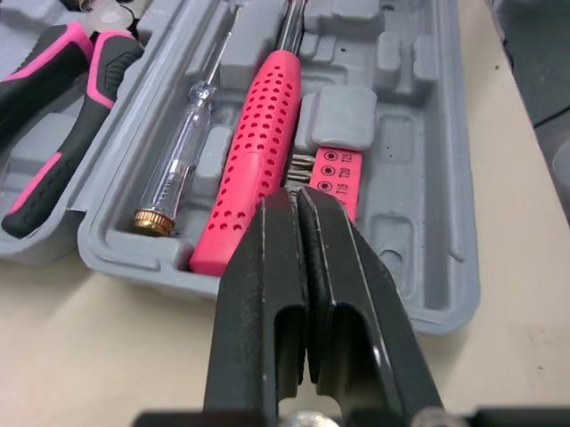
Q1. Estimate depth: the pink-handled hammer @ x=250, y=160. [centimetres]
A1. approximately 11.9 cm

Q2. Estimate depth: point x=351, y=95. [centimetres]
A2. approximately 13.3 cm

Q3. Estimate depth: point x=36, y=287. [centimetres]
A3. approximately 12.4 cm

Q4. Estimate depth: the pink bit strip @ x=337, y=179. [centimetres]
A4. approximately 11.6 cm

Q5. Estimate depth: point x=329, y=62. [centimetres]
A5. approximately 15.8 cm

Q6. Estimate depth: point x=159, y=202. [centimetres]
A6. approximately 12.2 cm

